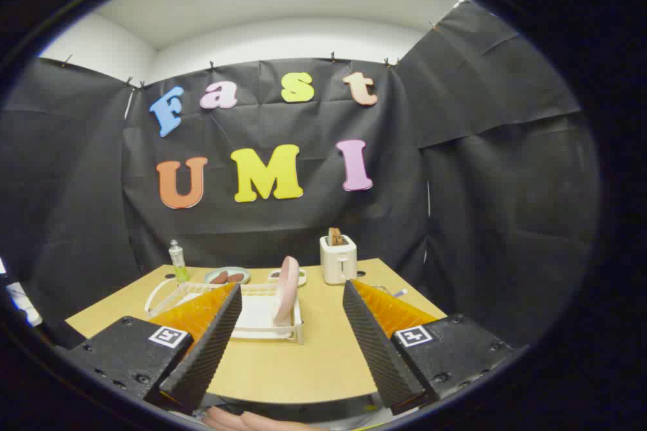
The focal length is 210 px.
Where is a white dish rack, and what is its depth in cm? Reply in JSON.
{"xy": [261, 317], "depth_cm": 48.1}
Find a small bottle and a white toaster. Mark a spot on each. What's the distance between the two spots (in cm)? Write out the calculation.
Small bottle: at (177, 261), depth ≈ 71.2 cm
White toaster: at (338, 259), depth ≈ 67.6 cm
Difference across the image ≈ 61.9 cm
Depth difference = 71.2 - 67.6 = 3.6 cm
Straight-line distance = √(difference across the image² + depth difference²) = √(61.9² + 3.6²) = 62.0 cm
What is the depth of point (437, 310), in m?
0.37
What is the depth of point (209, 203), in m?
0.97
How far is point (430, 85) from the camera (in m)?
0.74
